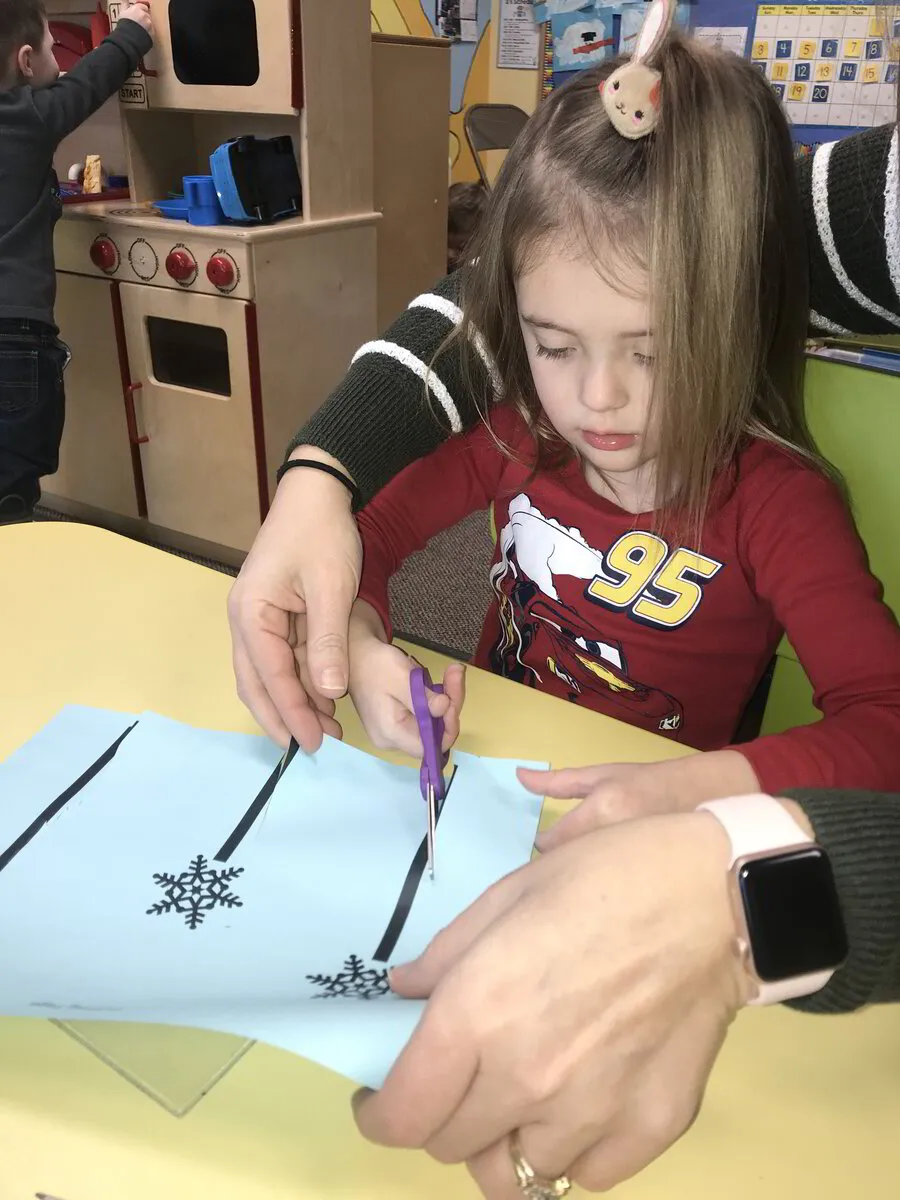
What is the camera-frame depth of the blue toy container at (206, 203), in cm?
165.3
